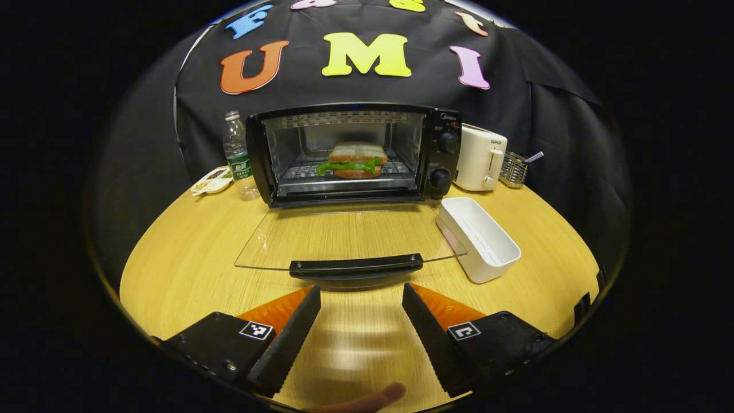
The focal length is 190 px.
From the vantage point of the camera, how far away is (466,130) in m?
0.295

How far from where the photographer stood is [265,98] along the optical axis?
48.1 centimetres

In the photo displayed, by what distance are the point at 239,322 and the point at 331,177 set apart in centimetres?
28.4

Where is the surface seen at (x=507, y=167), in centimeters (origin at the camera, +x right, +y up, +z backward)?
(40.3, 13.6, -38.9)

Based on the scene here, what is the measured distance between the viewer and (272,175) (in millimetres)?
271

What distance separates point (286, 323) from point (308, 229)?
0.206m

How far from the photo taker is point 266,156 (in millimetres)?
246

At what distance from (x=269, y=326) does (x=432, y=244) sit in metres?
0.236

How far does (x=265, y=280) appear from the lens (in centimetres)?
19.3

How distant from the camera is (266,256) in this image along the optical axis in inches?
8.94

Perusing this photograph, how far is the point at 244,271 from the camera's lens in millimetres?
200

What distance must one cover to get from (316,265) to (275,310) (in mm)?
86

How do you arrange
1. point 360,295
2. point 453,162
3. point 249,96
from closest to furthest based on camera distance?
point 360,295 → point 453,162 → point 249,96

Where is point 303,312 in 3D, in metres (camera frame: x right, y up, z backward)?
(-0.040, -0.076, -0.099)

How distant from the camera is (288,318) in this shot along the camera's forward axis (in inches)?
3.37

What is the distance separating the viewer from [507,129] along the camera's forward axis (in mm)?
588

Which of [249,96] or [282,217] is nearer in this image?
[282,217]

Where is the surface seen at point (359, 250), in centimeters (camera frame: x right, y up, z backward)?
(-0.7, -6.2, -24.3)

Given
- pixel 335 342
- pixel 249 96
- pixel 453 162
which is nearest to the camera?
pixel 335 342

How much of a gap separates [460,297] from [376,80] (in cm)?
73.4

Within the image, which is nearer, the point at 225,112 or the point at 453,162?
the point at 453,162

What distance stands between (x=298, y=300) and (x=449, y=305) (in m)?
0.106

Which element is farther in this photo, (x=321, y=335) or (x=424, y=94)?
(x=424, y=94)
